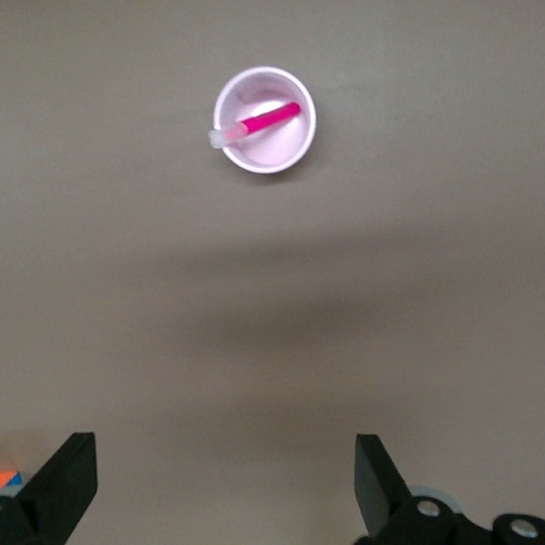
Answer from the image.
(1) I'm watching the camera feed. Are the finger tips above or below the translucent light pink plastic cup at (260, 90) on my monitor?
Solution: Below
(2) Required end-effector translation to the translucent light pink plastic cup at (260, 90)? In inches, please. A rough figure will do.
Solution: Right: 1 inch; up: 9 inches; forward: 11 inches
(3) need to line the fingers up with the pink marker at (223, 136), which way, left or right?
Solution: Left
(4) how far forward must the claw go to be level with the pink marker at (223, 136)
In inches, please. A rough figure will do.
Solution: 10 inches
